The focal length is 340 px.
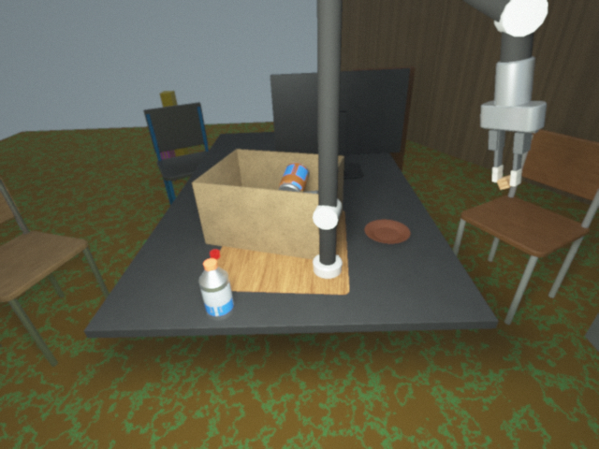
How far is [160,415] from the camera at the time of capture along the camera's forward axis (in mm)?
1392

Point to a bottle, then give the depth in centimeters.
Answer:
(216,291), 77.7 centimeters

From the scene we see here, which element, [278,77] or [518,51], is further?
[278,77]

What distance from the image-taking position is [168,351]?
5.460ft

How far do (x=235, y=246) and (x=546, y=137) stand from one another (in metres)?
1.64

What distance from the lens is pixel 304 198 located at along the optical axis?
911 mm

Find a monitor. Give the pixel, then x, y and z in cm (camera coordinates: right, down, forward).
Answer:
[359, 113], at (25.8, -47.4, 143.4)

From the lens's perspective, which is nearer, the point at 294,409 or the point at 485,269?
the point at 294,409

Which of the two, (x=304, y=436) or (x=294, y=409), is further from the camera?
(x=294, y=409)

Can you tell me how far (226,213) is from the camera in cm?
101.7

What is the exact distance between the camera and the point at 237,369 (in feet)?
5.12

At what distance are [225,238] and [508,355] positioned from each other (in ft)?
4.69

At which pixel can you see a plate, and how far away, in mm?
[387,231], 1122 mm

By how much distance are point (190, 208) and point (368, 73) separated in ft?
2.93

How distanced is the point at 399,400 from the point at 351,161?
1102 mm

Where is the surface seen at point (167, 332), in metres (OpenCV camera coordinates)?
(-0.322, 0.263, 0.815)

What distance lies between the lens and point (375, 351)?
1617mm

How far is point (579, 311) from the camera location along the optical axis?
1.78 metres

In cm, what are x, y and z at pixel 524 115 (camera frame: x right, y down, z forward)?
(40.6, -19.7, 60.6)

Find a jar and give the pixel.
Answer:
(295, 178)

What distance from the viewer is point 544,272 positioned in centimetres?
204.5
